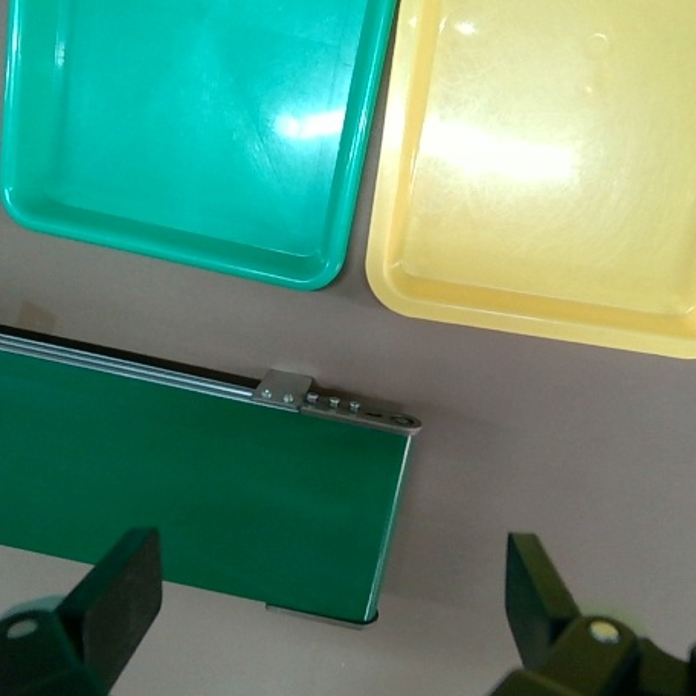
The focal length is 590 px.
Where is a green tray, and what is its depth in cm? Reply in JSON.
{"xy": [188, 101], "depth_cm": 41.9}
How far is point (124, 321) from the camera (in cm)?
45.9
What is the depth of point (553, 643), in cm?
11.1
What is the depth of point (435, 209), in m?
0.42
